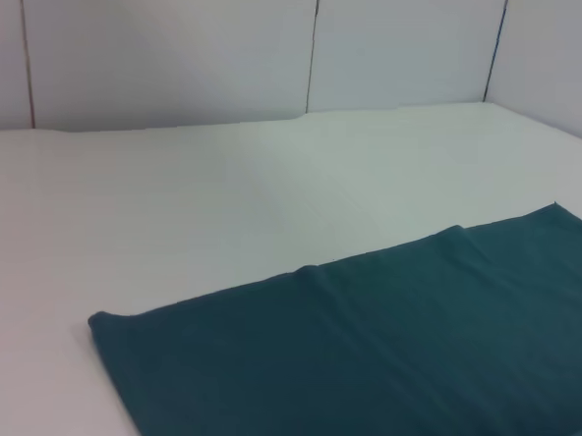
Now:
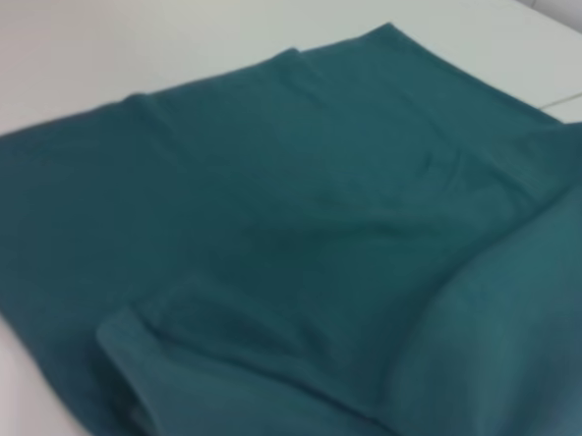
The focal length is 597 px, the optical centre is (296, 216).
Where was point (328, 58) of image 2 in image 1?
[494, 236]
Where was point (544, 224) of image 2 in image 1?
out of view
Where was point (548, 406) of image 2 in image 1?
out of view
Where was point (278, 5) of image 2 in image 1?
[434, 179]
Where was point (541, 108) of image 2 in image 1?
out of view
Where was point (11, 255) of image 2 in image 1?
out of view
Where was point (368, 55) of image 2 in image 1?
[535, 235]
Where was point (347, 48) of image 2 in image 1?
[512, 227]
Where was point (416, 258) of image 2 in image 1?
out of view
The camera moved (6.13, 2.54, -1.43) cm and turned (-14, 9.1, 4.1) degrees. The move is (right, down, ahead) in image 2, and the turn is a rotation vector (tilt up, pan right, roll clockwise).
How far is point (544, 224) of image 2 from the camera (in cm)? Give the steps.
In image 1: out of view, so can't triangulate
Depth by eye: about 45.0 cm
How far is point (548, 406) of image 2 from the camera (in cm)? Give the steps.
In image 1: out of view, so can't triangulate
Depth by eye: about 32.5 cm
